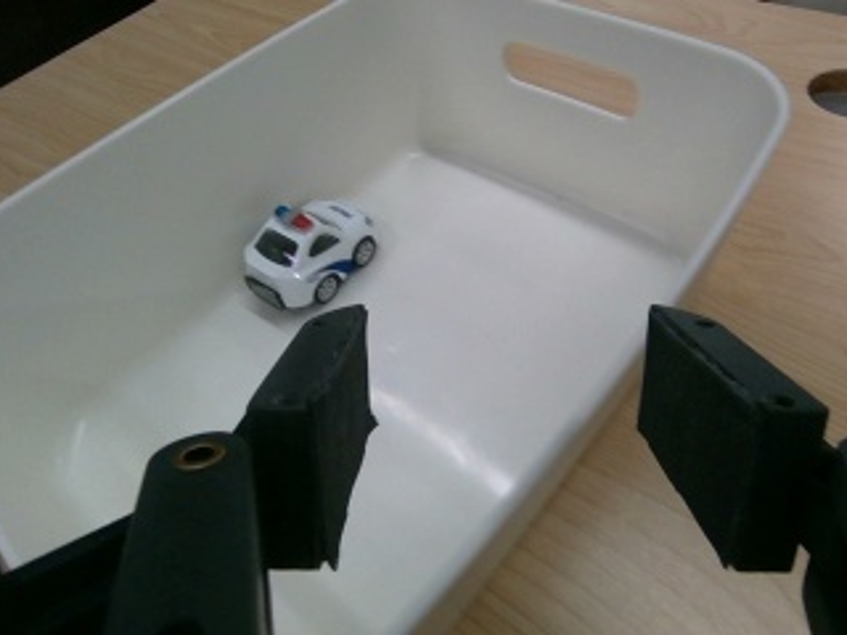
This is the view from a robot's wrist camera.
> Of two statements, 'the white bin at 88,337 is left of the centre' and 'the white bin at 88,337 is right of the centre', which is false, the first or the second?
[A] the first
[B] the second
B
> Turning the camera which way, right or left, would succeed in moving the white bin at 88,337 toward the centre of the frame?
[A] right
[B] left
B
